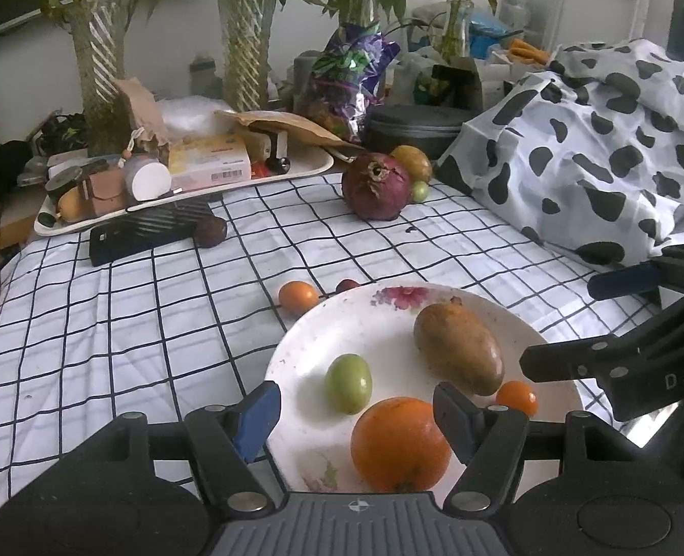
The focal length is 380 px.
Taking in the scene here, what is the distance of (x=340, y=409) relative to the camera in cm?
21.1

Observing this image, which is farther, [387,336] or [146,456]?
[387,336]

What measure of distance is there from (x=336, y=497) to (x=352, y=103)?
1.861 feet

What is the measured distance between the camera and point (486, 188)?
47.3 cm

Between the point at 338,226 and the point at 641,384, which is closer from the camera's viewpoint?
the point at 641,384

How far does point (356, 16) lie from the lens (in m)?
0.566

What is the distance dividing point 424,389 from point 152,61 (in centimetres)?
104.6

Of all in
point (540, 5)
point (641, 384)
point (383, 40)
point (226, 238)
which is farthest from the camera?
point (540, 5)

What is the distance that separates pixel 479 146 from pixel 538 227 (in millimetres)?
148

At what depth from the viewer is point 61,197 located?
396mm

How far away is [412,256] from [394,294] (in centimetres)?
10.1

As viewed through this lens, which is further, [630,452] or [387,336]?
[387,336]

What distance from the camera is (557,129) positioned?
1.615 ft

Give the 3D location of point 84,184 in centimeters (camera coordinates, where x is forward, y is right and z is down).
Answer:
(36.0, -30.3, -11.4)

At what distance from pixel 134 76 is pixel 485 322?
104.4cm

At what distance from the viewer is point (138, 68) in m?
0.802

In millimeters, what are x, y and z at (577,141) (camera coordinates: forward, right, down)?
(489, 369, -224)

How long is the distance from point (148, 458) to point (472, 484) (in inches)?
2.73

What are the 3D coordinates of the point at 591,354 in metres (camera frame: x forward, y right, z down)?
(0.128, 0.102, 0.030)

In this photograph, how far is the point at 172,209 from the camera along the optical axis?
39.9 cm

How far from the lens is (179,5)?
2.483ft

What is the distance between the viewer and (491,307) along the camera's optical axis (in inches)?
10.75

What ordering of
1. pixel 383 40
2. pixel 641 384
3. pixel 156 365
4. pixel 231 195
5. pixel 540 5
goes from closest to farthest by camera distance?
pixel 641 384, pixel 156 365, pixel 231 195, pixel 383 40, pixel 540 5
